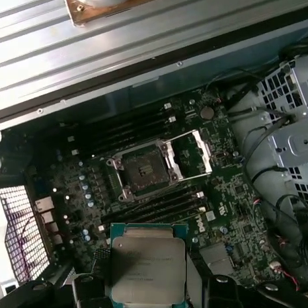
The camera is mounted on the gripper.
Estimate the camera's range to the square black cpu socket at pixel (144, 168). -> 15.3 inches
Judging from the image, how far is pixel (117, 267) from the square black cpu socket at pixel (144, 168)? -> 9.6 inches
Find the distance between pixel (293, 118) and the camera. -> 14.1 inches
